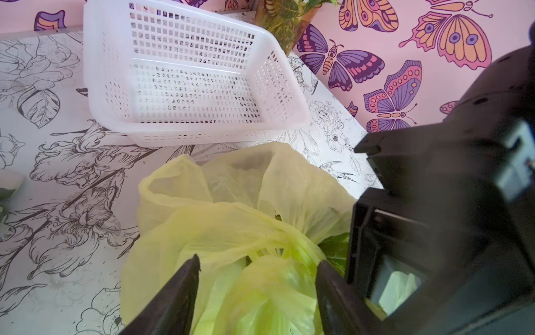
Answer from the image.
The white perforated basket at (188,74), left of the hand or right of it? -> left
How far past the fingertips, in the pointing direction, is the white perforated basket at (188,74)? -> ~40.0 cm
